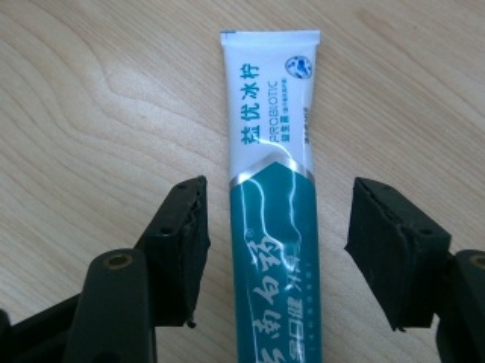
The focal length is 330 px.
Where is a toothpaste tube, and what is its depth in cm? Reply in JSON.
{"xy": [273, 188], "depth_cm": 13.0}
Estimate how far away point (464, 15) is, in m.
0.166
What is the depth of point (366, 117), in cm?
15.6
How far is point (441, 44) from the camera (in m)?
0.163
